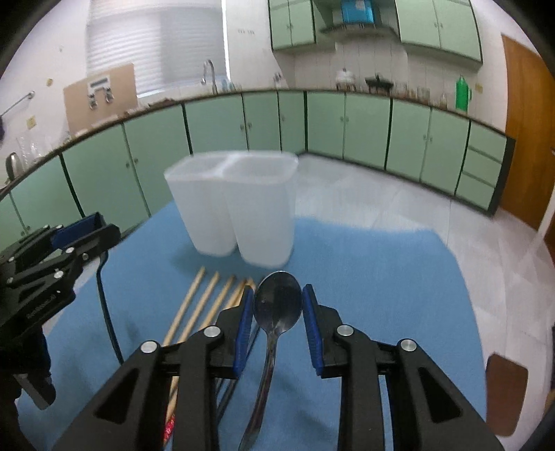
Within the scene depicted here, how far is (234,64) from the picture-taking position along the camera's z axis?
1.669 m

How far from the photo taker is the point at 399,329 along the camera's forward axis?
0.567 ft

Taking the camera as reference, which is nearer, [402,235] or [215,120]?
[402,235]

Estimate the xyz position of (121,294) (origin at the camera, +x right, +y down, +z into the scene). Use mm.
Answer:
(-209, 79, 223)

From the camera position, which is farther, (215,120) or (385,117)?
(385,117)

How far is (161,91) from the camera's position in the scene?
52.15 inches

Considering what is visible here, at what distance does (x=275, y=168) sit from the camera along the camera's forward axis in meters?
0.227

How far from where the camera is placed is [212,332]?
7.4cm

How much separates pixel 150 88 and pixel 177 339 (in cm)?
196.5

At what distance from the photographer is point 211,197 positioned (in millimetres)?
206

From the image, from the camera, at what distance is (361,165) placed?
195.3 centimetres

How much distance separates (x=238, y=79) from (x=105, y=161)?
1.642m

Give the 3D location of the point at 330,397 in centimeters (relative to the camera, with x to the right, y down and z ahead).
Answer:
(4.3, 13.0, 13.1)

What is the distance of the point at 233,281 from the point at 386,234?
0.752 ft

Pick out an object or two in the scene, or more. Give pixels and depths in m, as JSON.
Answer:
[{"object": "holder", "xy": [239, 205], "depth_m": 0.203}, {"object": "chopsticks", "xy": [203, 300], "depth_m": 0.218}, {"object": "steel spoon", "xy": [278, 305], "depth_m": 0.114}]

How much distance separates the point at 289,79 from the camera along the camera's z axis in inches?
89.81

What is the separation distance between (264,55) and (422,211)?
236.1cm

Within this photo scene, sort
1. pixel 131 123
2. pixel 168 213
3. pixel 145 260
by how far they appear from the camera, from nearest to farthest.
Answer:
pixel 145 260
pixel 168 213
pixel 131 123
